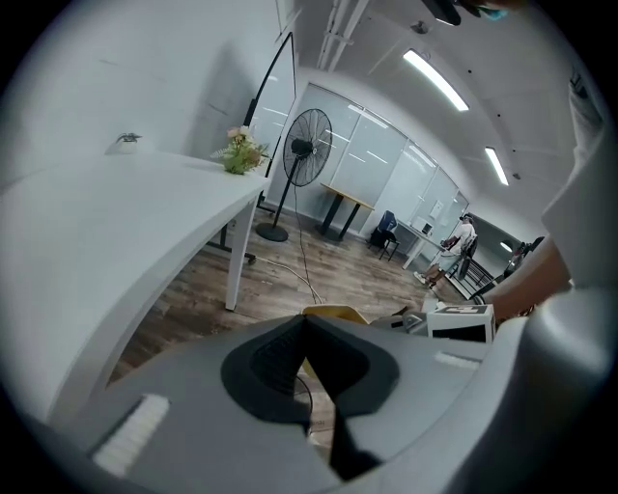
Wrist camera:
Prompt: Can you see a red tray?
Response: no

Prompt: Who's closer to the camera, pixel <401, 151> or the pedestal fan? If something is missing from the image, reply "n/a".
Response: the pedestal fan

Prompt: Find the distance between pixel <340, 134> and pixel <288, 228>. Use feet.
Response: around 6.6 ft

